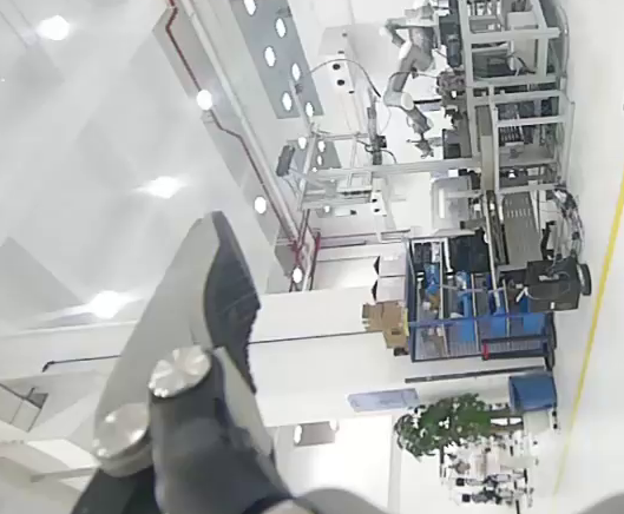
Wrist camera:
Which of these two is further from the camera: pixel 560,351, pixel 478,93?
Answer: pixel 560,351
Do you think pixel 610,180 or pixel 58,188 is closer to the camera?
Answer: pixel 610,180
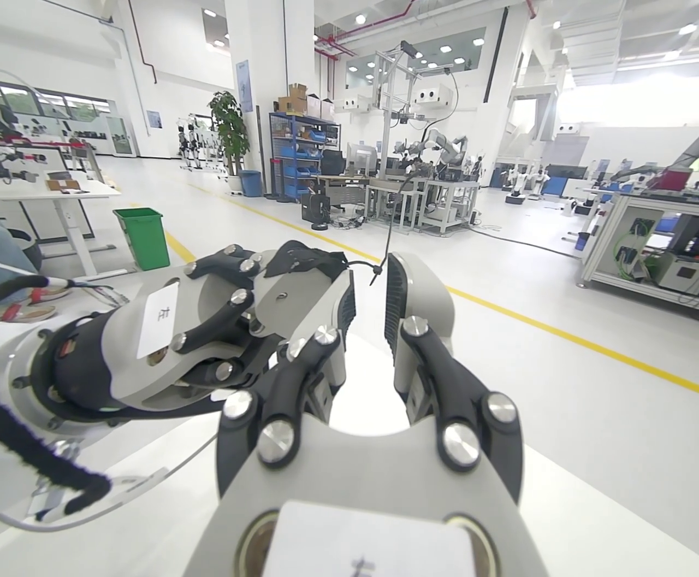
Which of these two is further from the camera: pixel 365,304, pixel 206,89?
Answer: pixel 206,89
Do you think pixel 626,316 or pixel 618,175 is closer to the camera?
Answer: pixel 626,316
